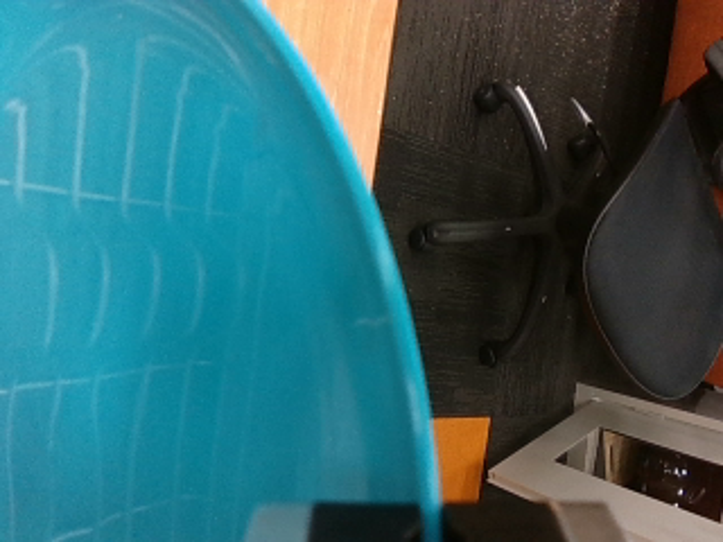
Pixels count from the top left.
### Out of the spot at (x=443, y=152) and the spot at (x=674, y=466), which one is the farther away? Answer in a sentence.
Out of the spot at (x=443, y=152) and the spot at (x=674, y=466), the one further from the camera is the spot at (x=674, y=466).

